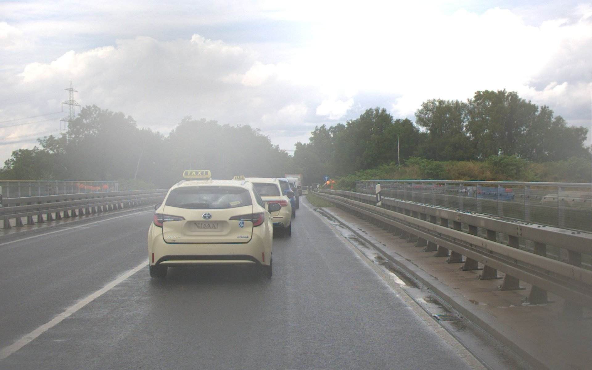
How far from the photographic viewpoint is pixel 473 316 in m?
11.2

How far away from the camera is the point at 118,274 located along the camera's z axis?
1611 centimetres

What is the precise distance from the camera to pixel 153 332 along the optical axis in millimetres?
10050

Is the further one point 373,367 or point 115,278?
point 115,278

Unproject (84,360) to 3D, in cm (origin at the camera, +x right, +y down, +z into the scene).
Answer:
(-169, 144, 854)

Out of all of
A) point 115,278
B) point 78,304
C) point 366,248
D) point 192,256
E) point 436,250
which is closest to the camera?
point 78,304

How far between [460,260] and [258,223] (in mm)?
3966

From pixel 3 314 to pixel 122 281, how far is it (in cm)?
346

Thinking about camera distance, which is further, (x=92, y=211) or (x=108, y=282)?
(x=92, y=211)

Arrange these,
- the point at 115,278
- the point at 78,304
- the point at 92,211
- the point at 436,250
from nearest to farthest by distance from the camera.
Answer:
the point at 78,304
the point at 115,278
the point at 436,250
the point at 92,211

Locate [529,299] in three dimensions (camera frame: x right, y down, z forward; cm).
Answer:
(265, 133, 1189)

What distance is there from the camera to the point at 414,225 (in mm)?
20906

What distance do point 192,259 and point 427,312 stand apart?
13.1ft

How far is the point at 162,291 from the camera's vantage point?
14016 millimetres

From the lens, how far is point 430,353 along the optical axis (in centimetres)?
895

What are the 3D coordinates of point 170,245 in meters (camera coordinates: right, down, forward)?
(-1.66, 0.86, 14.18)

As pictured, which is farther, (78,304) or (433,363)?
(78,304)

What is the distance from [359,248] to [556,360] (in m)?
13.4

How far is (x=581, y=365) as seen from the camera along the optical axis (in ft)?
26.0

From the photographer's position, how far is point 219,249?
45.8ft

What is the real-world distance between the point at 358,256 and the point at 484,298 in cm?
753

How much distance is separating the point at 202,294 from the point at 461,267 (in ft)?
14.5

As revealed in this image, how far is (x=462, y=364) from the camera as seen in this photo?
8.28 m
